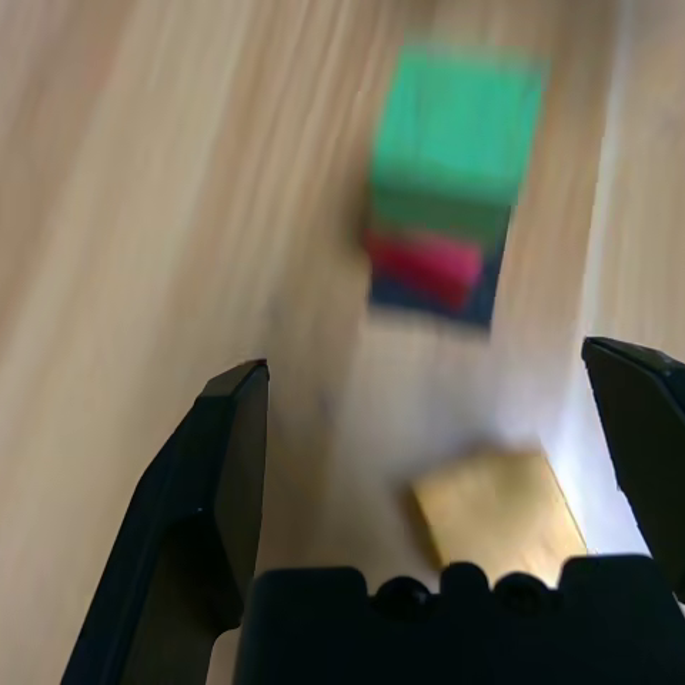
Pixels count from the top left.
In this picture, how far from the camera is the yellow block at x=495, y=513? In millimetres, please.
About 172 millimetres from the camera.

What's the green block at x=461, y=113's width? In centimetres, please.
Somewhere near 4.4 centimetres.

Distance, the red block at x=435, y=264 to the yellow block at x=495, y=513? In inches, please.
Around 3.4 inches.

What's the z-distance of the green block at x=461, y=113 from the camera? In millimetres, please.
It's about 164 millimetres away.

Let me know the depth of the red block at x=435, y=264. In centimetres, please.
Approximately 20.1 centimetres.

